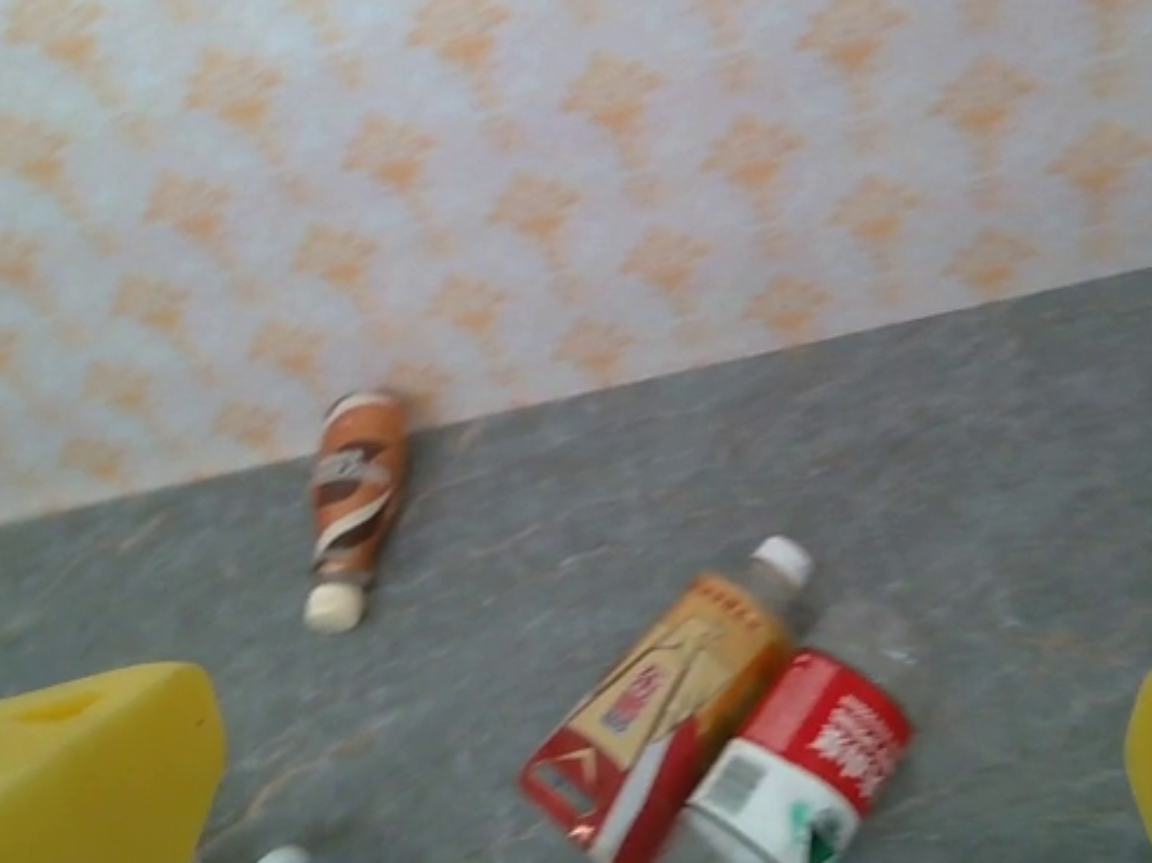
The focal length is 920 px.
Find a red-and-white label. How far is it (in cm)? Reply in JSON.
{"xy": [784, 798], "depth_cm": 38.8}
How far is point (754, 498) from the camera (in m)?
0.580
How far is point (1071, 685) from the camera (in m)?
0.447
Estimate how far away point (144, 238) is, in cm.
60.1
